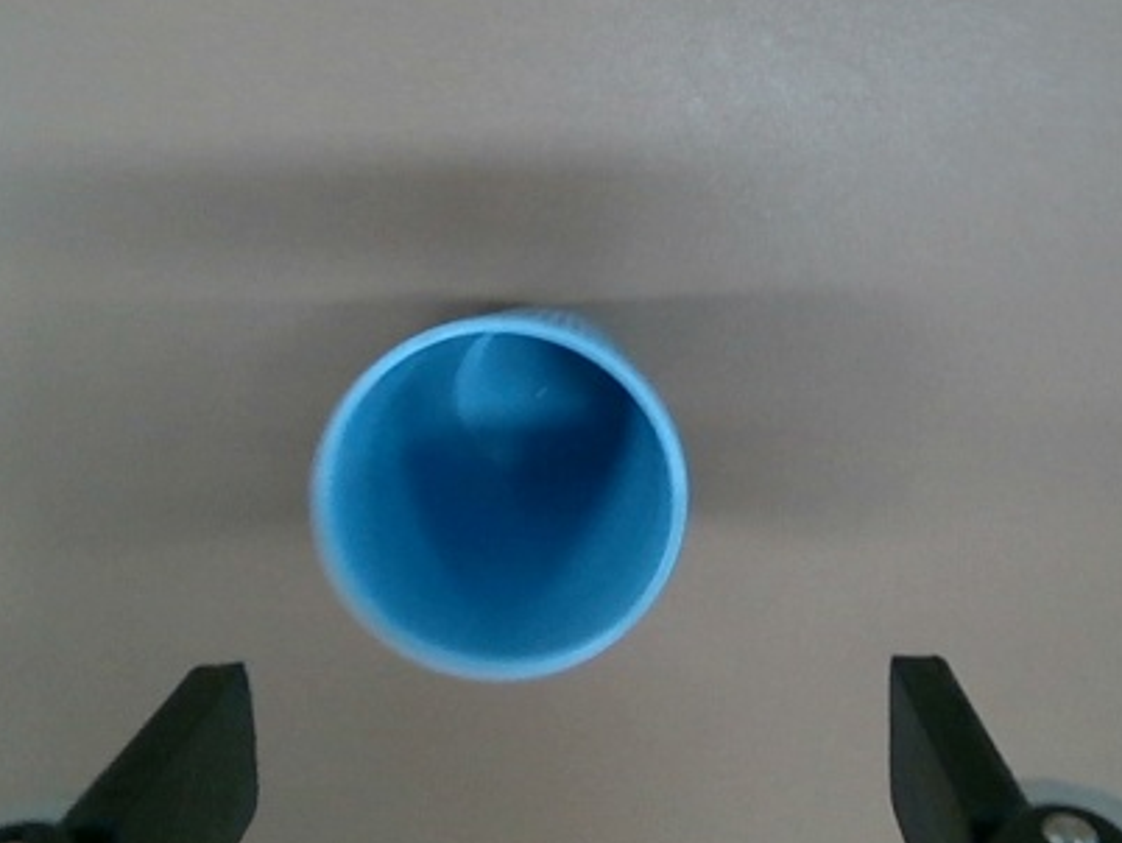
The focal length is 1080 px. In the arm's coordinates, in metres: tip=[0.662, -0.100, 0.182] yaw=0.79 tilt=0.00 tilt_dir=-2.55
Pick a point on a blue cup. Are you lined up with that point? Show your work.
Blue cup: pixel (503, 461)
Spot straight below the gripper: (605, 417)
Offset right in the image: about -0.032 m
Offset up in the image: about -0.013 m
Image right, in the arm's axes = (cos(yaw), sin(yaw)) = (cos(0.79), sin(0.79)) = (0.704, 0.710)
Image up, in the arm's axes = (-sin(yaw), cos(yaw)) = (-0.710, 0.704)
Move = offset right * image right + offset up * image up = -0.032 * (0.704, 0.710) + (-0.013) * (-0.710, 0.704) = (-0.013, -0.032) m
Target = tip + move = (0.662, -0.100) + (-0.013, -0.032) = (0.649, -0.132) m
Distance to move = sqrt((-0.013)^2 + (-0.032)^2) = 0.035 m
Lined up (within 0.02 m)? 0.035 >= 0.02, so no
